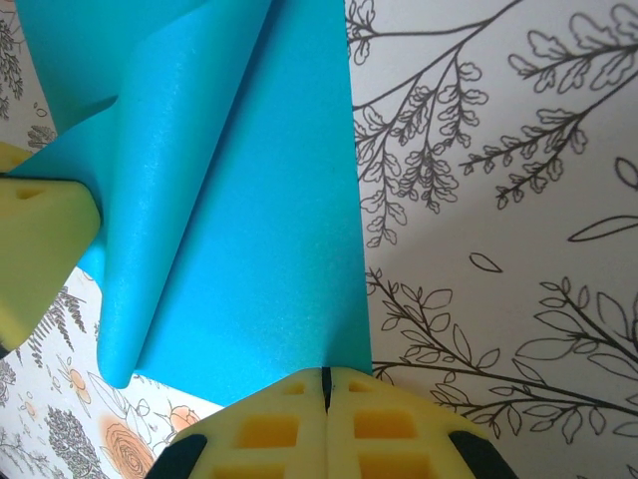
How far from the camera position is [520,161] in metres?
0.060

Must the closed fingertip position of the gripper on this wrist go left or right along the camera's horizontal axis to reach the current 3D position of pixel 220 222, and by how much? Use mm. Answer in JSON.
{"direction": "left", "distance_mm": 25}

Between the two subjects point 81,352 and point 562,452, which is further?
point 81,352

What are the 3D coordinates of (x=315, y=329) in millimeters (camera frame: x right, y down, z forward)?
(-2, 21, 90)

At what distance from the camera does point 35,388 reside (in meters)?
0.205

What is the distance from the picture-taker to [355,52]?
0.068m

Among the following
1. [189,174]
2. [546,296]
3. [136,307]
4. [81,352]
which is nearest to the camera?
[546,296]

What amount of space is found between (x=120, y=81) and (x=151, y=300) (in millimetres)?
59

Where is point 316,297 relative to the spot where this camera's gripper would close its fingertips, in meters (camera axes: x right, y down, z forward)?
(-0.002, -0.022, -0.006)

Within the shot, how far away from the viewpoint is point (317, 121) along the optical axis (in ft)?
0.244

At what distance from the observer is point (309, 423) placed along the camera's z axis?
0.066m

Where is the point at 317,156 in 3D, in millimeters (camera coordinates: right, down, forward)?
(-1, -16, 77)

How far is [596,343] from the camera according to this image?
62mm

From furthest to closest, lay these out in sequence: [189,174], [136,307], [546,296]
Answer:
1. [136,307]
2. [189,174]
3. [546,296]

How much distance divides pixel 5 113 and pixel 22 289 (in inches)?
3.35

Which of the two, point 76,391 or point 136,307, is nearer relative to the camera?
point 136,307

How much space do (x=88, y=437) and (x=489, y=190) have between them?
21.5 cm

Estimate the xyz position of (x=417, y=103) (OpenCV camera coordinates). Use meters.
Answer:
(0.016, -0.023, 0.065)

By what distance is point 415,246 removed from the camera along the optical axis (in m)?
0.073

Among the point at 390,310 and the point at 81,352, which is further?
the point at 81,352

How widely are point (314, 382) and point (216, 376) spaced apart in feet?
0.150

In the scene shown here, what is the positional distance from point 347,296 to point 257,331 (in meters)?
0.029

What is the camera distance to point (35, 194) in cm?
9.3

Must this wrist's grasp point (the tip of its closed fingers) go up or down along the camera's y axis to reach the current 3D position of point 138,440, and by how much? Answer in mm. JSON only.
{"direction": "down", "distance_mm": 48}

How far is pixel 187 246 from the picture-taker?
0.102m

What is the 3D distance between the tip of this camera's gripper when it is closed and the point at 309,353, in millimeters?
9

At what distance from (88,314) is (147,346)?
3.9cm
